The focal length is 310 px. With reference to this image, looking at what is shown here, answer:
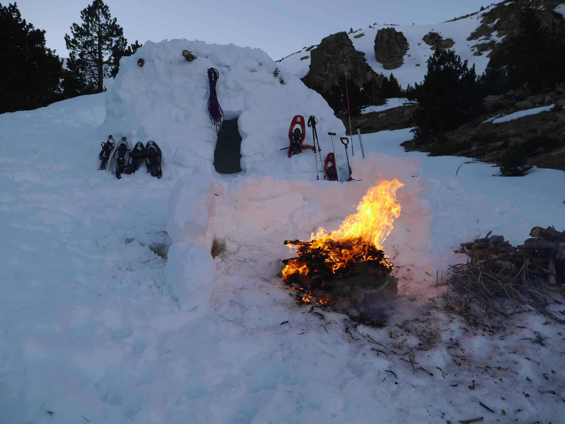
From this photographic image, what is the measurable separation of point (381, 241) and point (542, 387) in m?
2.58

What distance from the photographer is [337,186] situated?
5.86m

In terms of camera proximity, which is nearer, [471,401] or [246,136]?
[471,401]

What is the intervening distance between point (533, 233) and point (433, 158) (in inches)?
329

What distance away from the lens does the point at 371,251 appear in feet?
12.9

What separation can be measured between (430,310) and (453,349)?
611 mm

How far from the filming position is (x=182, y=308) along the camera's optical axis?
3.16m

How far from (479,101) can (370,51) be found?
43204 mm

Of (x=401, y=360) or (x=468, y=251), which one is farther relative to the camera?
(x=468, y=251)

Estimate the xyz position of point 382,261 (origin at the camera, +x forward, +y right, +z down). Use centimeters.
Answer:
(389, 127, 63)

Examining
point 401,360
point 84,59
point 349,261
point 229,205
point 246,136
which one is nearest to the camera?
point 401,360

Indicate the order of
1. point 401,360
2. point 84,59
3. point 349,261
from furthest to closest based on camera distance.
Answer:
point 84,59 → point 349,261 → point 401,360

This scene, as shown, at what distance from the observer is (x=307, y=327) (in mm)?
3051

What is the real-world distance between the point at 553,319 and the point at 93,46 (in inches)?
1139

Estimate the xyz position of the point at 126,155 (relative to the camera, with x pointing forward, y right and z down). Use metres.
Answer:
(6.93, -3.53, -1.28)

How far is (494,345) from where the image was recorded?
2.85m

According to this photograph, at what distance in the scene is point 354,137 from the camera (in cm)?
1655

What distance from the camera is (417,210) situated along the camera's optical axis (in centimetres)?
515

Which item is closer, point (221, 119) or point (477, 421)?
point (477, 421)

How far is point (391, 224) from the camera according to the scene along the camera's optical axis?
4.91m

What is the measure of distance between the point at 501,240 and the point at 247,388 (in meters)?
3.84

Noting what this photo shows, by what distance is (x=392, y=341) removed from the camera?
2971 millimetres

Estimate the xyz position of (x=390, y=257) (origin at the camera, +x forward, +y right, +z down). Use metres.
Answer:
(4.64, 1.64, 0.70)
